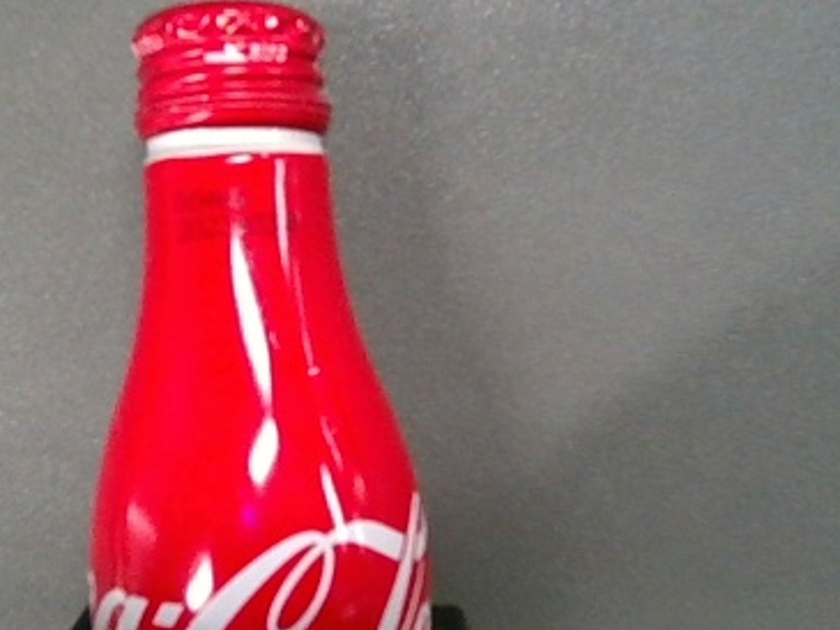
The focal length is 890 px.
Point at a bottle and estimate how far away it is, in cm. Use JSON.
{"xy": [258, 582], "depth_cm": 11.0}
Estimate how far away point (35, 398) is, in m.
0.161
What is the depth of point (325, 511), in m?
0.113
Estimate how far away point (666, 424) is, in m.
0.160
